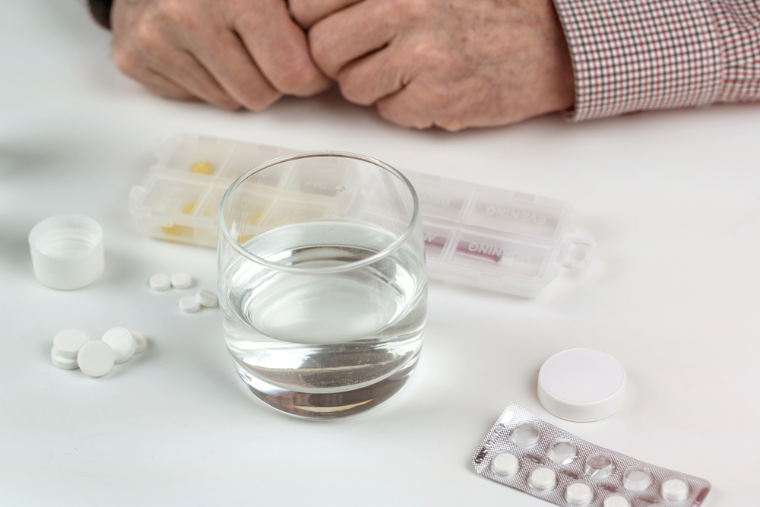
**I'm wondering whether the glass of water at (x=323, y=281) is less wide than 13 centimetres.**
yes

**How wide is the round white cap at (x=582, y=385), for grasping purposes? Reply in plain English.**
It measures about 3.3 centimetres.

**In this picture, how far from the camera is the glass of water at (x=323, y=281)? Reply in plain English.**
The camera is 44.6 centimetres from the glass of water at (x=323, y=281).

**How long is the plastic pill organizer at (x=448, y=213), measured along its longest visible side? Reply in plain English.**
Somewhere around 19.7 centimetres.

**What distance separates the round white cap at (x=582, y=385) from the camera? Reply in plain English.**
Roughly 44.9 centimetres from the viewpoint.

